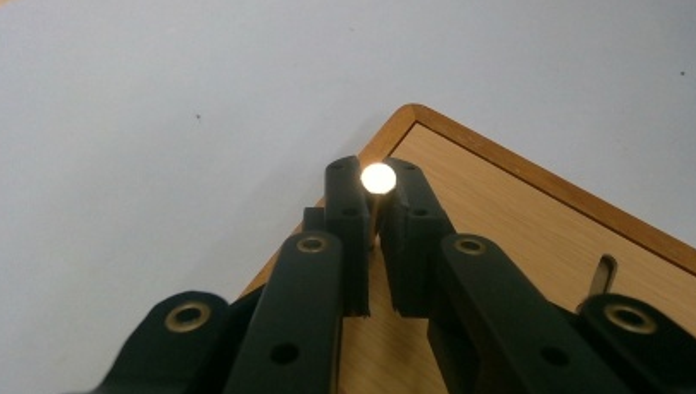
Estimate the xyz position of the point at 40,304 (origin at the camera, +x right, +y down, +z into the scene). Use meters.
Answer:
(-0.100, 0.035, 0.119)

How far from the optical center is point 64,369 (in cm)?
11.1

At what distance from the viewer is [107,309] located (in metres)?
0.120

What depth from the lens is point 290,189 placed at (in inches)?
5.81

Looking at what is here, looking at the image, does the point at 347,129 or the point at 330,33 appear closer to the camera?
the point at 347,129

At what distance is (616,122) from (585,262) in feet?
0.317

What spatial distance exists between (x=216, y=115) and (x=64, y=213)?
6.9 cm

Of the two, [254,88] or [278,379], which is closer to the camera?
[278,379]

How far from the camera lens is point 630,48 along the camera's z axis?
0.666ft

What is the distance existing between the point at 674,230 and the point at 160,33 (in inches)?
9.80

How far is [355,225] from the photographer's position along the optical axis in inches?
3.17

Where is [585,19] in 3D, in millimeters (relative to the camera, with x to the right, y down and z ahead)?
(136, -102, 213)

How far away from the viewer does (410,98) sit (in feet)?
0.576

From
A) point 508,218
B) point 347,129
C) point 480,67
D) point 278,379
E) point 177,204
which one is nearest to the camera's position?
point 278,379

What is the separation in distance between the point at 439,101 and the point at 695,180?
115mm

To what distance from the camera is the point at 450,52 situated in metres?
0.193

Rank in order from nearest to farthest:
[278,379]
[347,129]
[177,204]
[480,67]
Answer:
[278,379], [177,204], [347,129], [480,67]

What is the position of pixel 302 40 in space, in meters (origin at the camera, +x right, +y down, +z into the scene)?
(-0.023, -0.081, 0.192)

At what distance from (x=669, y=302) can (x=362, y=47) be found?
16.3cm

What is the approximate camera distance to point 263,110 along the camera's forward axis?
16.7 cm

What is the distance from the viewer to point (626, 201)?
0.507 feet

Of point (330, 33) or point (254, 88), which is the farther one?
point (330, 33)

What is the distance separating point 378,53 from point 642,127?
0.131 m
